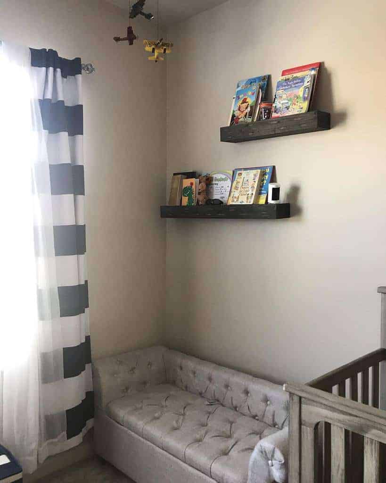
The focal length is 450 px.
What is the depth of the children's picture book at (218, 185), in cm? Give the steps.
Endpoints: (224, 170), (224, 203)
Actual size ≈ 20.5 cm
Size in pixels = 203 - 170 = 33 px
Depth = focal length * actual size / size in pixels = 450 * 20.5 / 33 = 279.5 cm
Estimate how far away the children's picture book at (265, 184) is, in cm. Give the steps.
Endpoints: (267, 166), (264, 203)
Actual size ≈ 21.2 cm
Size in pixels = sqrt((267 - 264)^2 + (203 - 166)^2) = 37 px
Depth = focal length * actual size / size in pixels = 450 * 21.2 / 37 = 257.8 cm
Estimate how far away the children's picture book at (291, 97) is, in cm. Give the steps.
Endpoints: (314, 70), (272, 118)
Actual size ≈ 32.6 cm
Size in pixels = sqrt((314 - 272)^2 + (118 - 70)^2) = 64 px
Depth = focal length * actual size / size in pixels = 450 * 32.6 / 64 = 229.2 cm
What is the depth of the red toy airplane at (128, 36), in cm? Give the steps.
Endpoints: (113, 40), (132, 26)
Actual size ≈ 10.8 cm
Size in pixels = sqrt((132 - 113)^2 + (40 - 26)^2) = 24 px
Depth = focal length * actual size / size in pixels = 450 * 10.8 / 24 = 202.5 cm
